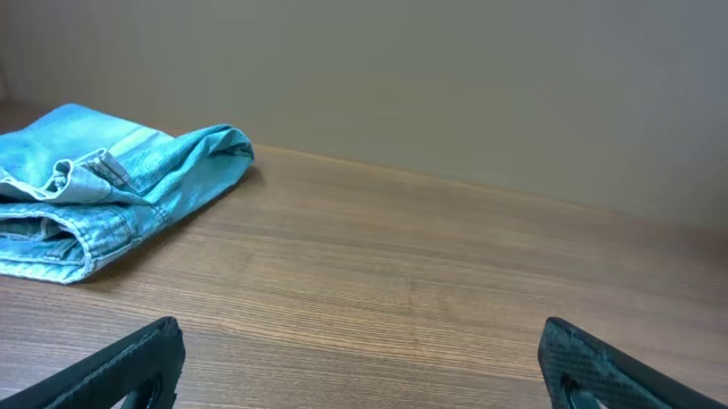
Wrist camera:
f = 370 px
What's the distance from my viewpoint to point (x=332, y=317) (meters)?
I'd estimate 0.323 meters.

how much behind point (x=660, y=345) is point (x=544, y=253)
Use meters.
It's 0.112 meters farther away.

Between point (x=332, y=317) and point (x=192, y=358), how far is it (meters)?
0.113 meters or so.

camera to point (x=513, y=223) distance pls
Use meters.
It's 0.545 meters away.

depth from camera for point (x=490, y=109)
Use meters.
About 0.576 meters from the camera.

